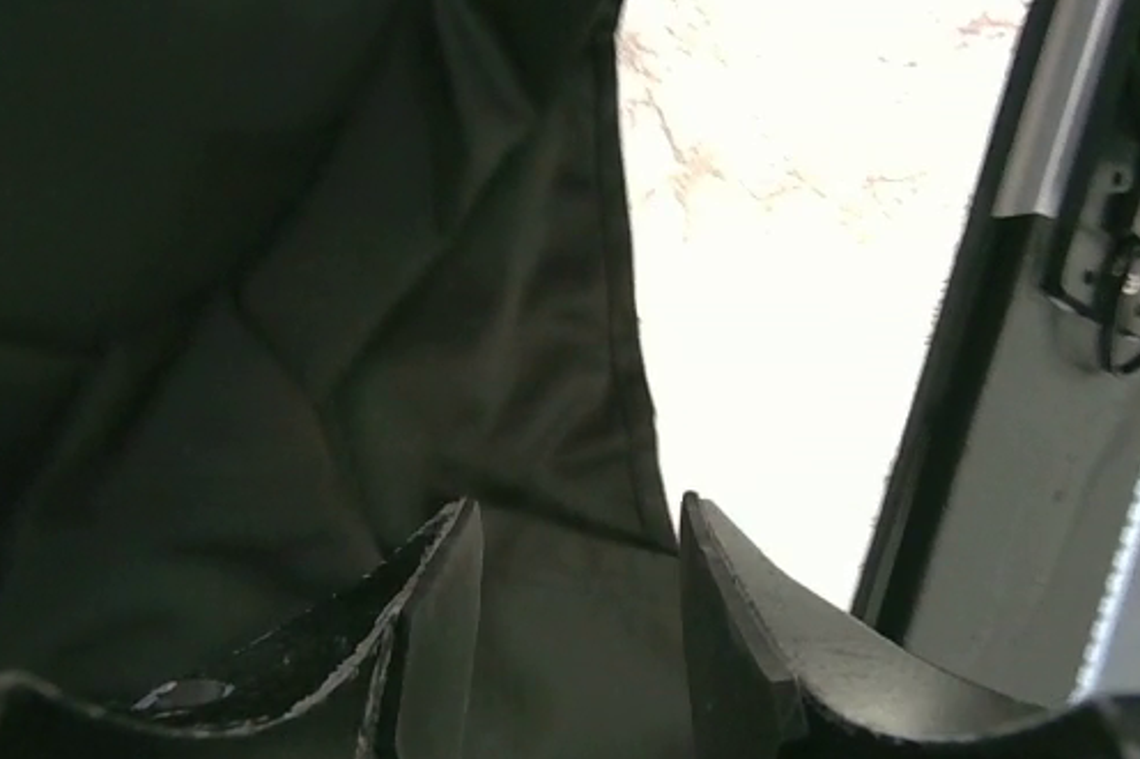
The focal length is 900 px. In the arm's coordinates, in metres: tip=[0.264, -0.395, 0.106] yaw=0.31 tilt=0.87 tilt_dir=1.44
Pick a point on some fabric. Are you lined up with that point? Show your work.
Fabric: pixel (233, 228)
Spot straight below the gripper: (419, 439)
Gap right in the image ≈ -0.043 m
Gap up in the image ≈ 0.052 m
Image right, in the arm's axes = (cos(yaw), sin(yaw)) = (cos(0.31), sin(0.31)) = (0.952, 0.305)
Image up, in the arm's axes = (-sin(yaw), cos(yaw)) = (-0.305, 0.952)
Move = gap right * image right + gap up * image up = -0.043 * (0.952, 0.305) + 0.052 * (-0.305, 0.952) = (-0.057, 0.036) m
Target = tip + move = (0.264, -0.395) + (-0.057, 0.036) = (0.207, -0.359) m
Distance to move = sqrt((-0.057)^2 + 0.036^2) = 0.067 m
Lined up (within 0.02 m)? 0.067 >= 0.02, so no
